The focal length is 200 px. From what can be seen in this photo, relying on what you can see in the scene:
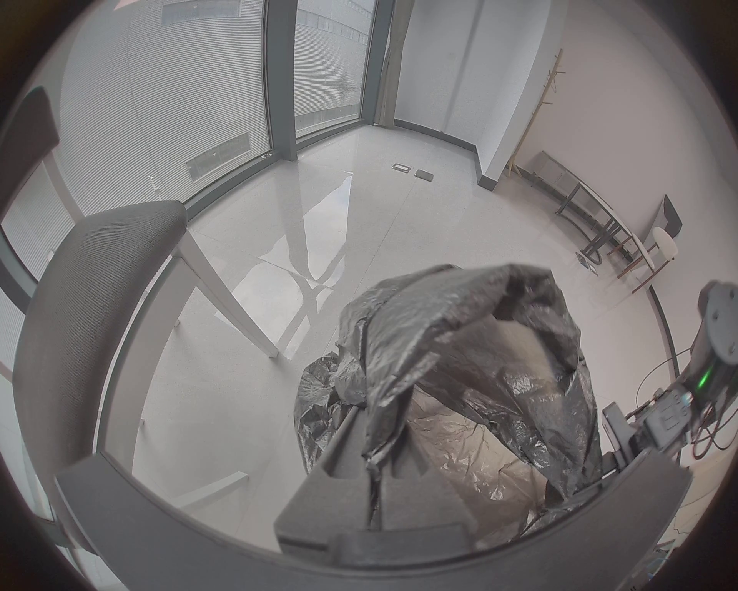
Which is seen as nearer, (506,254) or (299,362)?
(299,362)

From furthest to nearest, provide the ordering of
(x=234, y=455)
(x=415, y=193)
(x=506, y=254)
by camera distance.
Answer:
(x=415, y=193) > (x=506, y=254) > (x=234, y=455)

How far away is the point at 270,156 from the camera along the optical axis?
104.8 centimetres

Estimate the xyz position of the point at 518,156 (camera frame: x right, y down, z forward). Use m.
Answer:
(1.787, -1.681, 1.705)

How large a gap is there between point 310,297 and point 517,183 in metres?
2.353

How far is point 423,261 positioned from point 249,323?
63.4 centimetres

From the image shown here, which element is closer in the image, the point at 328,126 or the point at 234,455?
the point at 234,455

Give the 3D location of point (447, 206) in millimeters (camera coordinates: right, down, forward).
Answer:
(450, -513, 1027)

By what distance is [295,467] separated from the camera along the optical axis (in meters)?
0.360

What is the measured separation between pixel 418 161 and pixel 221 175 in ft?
4.559

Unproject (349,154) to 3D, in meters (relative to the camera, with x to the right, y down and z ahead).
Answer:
(-0.138, -1.057, 1.286)

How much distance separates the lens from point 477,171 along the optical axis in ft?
4.823

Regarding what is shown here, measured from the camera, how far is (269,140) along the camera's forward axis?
1028 millimetres

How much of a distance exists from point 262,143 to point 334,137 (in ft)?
2.537

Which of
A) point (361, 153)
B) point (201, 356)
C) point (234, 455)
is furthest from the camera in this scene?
point (361, 153)

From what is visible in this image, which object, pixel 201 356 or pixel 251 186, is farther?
pixel 251 186

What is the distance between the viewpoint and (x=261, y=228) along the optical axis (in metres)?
0.766

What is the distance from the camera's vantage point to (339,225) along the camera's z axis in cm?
81.7

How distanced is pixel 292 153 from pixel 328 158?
9.77 inches

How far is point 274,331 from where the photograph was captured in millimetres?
545

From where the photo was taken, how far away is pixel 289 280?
0.643m

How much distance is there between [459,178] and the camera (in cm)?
130.5

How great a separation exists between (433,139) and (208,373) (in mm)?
2809
